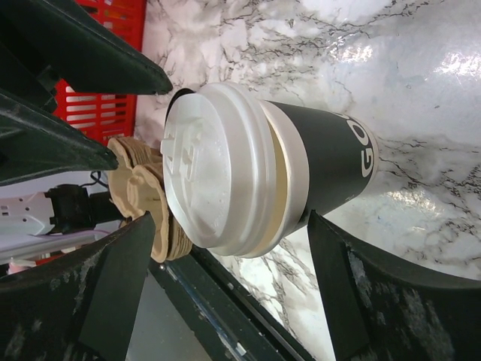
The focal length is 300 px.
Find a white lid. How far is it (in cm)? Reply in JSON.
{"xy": [218, 147], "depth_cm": 13.0}
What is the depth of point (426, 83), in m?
0.17
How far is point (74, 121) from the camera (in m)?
0.45
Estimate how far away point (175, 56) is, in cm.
38.9
